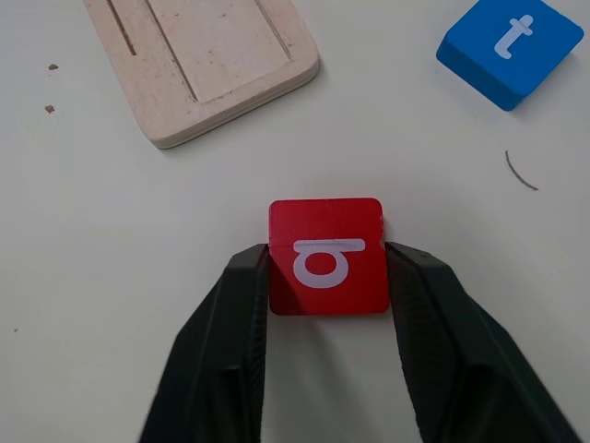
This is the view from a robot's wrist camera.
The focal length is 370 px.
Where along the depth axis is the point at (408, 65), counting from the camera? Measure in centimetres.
approximately 12.5 centimetres

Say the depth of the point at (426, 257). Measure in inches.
approximately 3.3 inches

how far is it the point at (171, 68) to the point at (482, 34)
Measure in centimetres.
approximately 10.2 centimetres

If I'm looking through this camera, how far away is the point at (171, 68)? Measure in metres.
approximately 0.121 metres

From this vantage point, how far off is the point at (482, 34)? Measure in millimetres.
approximately 114 millimetres

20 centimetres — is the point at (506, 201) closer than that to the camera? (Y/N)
Y

